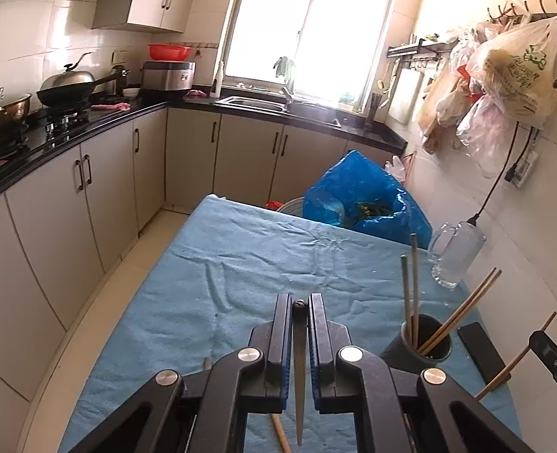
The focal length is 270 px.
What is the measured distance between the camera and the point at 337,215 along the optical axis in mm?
879

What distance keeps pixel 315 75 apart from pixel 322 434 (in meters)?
2.10

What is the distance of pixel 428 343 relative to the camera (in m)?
0.31

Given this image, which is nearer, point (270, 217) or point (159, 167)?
point (270, 217)

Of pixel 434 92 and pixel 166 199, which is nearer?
pixel 434 92

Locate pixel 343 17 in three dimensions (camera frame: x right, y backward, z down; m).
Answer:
(0.445, -1.516, -1.576)

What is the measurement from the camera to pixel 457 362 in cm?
36.5

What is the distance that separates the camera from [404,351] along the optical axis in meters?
0.29

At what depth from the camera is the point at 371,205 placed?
3.066ft

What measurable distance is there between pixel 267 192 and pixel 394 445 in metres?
1.65

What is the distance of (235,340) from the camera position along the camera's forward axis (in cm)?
35.6

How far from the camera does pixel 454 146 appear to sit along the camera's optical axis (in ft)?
2.86

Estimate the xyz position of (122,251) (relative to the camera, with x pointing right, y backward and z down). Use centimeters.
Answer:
(-88.5, -132.2, 13.4)

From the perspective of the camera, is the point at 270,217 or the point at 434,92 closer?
the point at 270,217

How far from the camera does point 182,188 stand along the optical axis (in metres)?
1.72

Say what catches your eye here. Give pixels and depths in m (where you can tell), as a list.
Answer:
- dark round utensil holder (418, 344)
- wooden chopstick (299, 381)
- blue-cloth table (237, 272): 0.472 m
- blue plastic bag (364, 202): 0.929 m

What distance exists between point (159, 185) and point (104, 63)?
0.97 meters

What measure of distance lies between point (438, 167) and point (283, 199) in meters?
0.95
